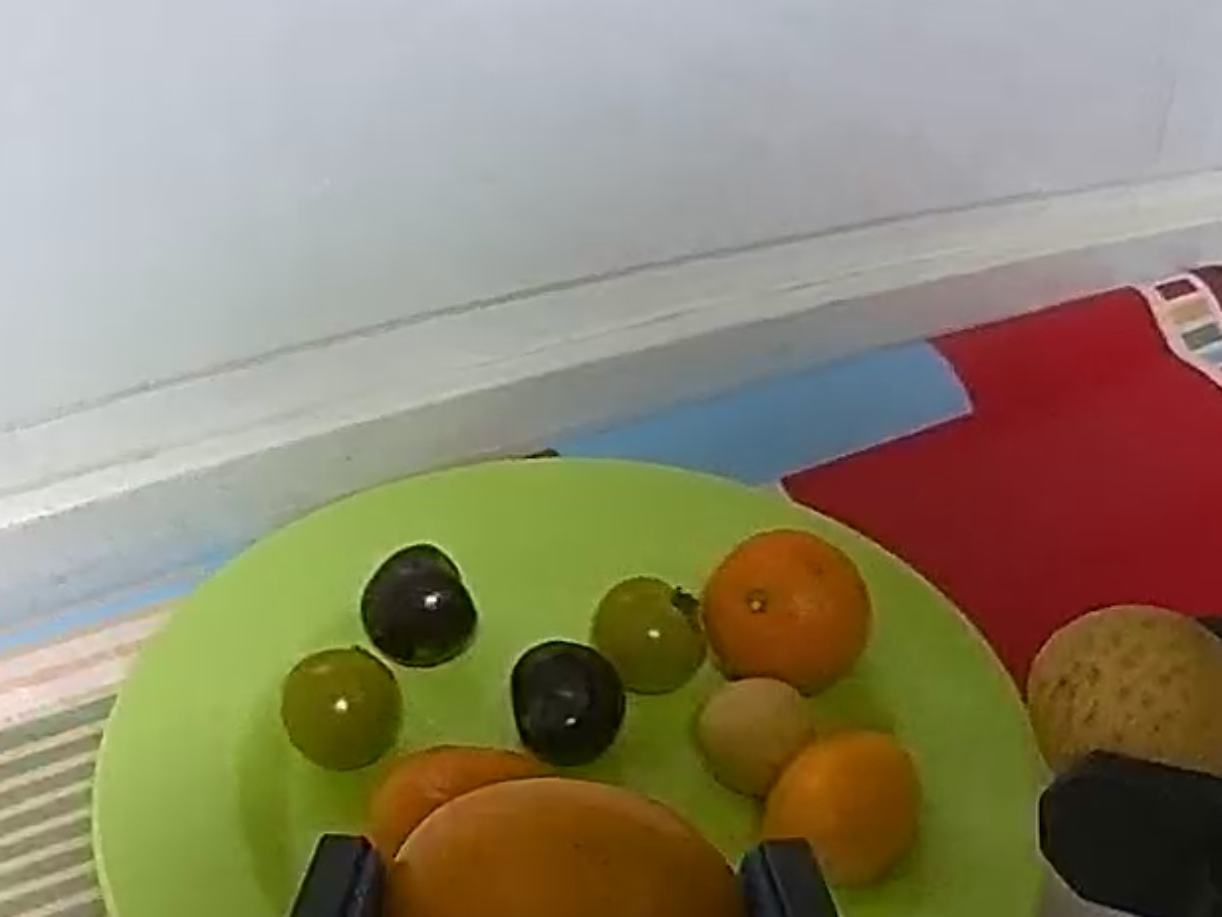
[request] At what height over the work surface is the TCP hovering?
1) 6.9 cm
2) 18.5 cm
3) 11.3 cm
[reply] 3) 11.3 cm
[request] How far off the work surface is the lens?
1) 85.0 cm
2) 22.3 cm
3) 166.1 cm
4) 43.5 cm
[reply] 2) 22.3 cm
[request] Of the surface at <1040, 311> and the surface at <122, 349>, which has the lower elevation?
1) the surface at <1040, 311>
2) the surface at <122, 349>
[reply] 1) the surface at <1040, 311>
